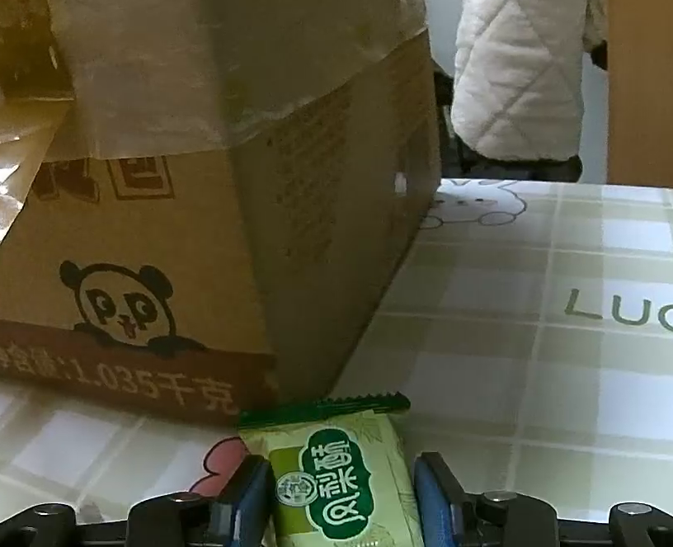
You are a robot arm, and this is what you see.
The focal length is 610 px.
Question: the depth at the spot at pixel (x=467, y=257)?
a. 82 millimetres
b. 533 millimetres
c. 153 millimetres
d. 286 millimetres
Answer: d

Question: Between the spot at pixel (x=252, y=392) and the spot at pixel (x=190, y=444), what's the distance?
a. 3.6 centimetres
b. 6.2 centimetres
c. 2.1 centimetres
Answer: a

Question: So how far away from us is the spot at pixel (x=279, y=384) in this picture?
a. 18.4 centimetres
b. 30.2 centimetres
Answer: a

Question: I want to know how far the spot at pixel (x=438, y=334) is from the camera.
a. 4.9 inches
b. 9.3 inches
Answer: b

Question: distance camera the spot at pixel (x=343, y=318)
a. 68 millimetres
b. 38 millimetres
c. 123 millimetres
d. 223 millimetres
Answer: d

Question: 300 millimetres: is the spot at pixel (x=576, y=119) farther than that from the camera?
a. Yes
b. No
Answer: a

